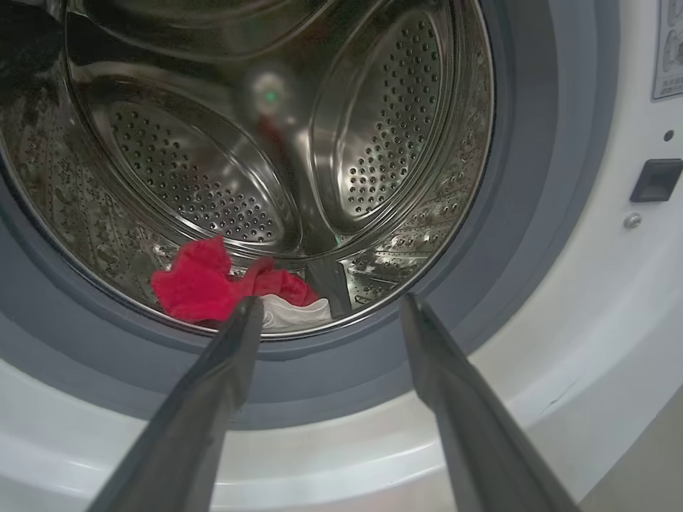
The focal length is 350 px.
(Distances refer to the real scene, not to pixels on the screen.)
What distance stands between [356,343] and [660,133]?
0.690 ft

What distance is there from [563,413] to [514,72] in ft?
0.747

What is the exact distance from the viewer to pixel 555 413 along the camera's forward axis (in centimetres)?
24.4

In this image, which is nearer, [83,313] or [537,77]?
[537,77]

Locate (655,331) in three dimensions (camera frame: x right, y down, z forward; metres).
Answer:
(0.189, 0.046, 0.207)

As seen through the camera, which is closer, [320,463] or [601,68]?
[601,68]

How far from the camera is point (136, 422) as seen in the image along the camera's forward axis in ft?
0.736

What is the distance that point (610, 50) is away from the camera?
0.132 meters

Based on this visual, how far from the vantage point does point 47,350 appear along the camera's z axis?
0.183 metres

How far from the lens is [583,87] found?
0.139m

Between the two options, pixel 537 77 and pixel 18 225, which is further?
pixel 18 225

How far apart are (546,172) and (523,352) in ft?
0.420

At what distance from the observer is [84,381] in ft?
0.647

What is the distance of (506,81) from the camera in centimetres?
16.7

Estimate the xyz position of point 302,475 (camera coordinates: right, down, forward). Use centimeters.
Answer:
(-3.2, 17.6, 27.6)

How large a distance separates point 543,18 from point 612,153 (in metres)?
0.073

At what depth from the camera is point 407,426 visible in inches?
10.46
